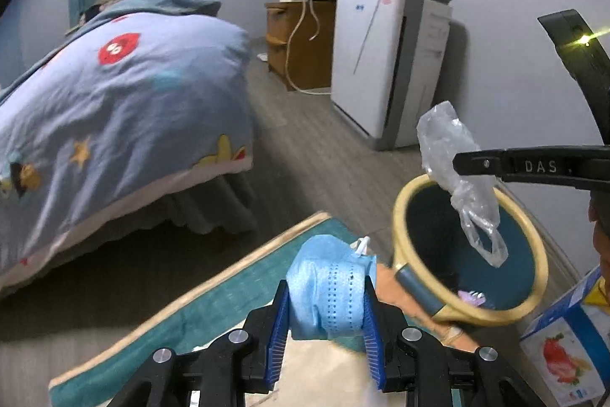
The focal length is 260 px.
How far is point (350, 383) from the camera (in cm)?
22.2
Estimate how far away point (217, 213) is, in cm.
46.8
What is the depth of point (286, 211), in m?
0.677
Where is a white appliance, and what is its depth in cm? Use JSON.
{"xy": [392, 25], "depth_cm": 55.4}
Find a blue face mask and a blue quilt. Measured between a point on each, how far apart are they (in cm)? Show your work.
Blue face mask: pixel (327, 274), depth: about 11.2 cm
Blue quilt: pixel (140, 101), depth: about 24.2 cm
Gap across the image: about 29.9 cm
Depth gap = 24.2 - 11.2 = 13.0 cm
Distance = sqrt(gap across the image^2 + depth gap^2) = sqrt(29.9^2 + 13.0^2) = 32.6 cm
